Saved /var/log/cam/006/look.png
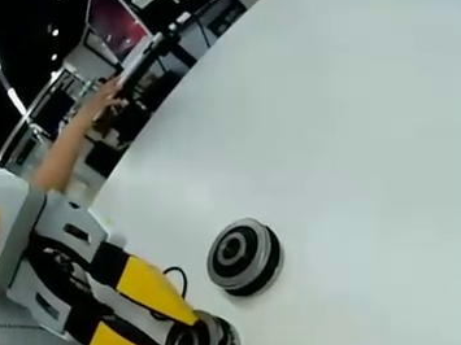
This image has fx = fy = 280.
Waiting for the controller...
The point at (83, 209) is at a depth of 15 centimetres.
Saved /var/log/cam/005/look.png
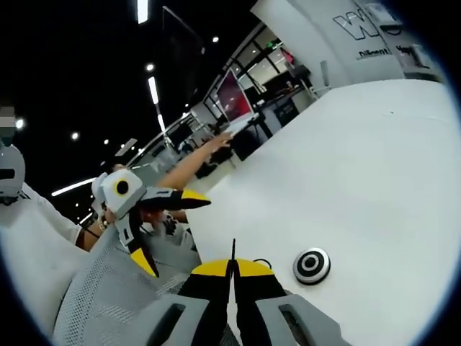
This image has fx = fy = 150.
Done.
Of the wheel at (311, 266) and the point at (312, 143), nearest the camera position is the wheel at (311, 266).
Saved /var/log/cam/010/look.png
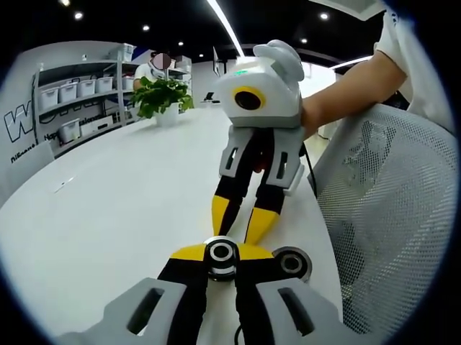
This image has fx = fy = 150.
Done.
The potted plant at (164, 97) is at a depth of 67 centimetres.
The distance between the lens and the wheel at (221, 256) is 12 centimetres.
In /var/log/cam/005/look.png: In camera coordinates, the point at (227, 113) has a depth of 81 centimetres.
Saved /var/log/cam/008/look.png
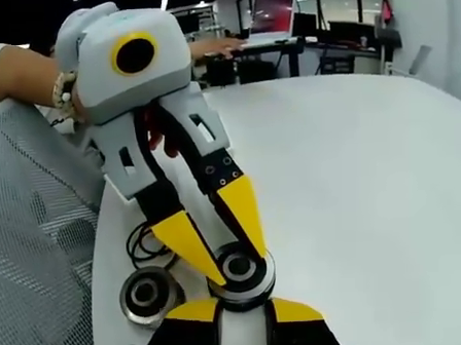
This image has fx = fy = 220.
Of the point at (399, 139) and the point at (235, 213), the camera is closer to the point at (235, 213).
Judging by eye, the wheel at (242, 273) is 11 centimetres from the camera.
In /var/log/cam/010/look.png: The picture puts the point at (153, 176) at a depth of 27 centimetres.
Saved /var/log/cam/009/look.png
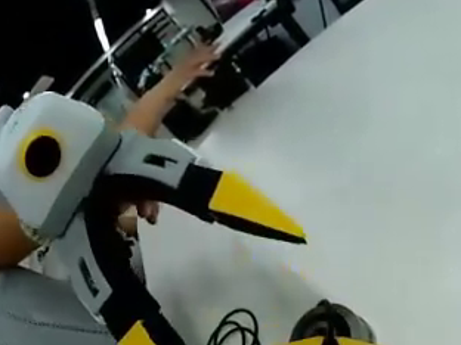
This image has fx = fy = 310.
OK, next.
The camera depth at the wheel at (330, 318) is 13 centimetres.
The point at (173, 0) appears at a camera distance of 470 centimetres.
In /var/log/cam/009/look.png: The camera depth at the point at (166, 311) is 28 centimetres.
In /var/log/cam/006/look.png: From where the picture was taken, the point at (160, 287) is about 13 centimetres away.
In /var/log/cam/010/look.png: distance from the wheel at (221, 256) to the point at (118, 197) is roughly 20 centimetres
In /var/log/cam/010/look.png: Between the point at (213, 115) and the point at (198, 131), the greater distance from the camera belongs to the point at (213, 115).
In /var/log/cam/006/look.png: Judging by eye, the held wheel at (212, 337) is 12 centimetres from the camera.
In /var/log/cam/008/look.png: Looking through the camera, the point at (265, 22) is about 61 centimetres away.
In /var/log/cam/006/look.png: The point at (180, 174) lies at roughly 30 centimetres from the camera.
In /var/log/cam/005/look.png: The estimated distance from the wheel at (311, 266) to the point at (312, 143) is 34 centimetres.
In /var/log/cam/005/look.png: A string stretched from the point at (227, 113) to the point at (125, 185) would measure 74 centimetres.
